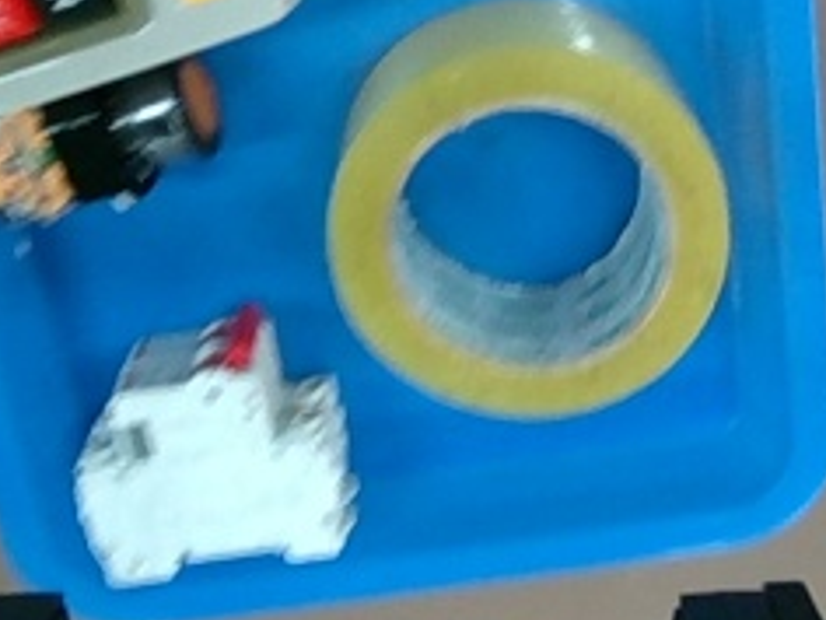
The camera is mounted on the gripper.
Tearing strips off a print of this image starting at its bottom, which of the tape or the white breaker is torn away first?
the white breaker
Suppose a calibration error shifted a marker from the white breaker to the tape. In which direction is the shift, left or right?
right
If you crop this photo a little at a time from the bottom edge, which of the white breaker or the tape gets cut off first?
the white breaker
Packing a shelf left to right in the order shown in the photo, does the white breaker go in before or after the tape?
before
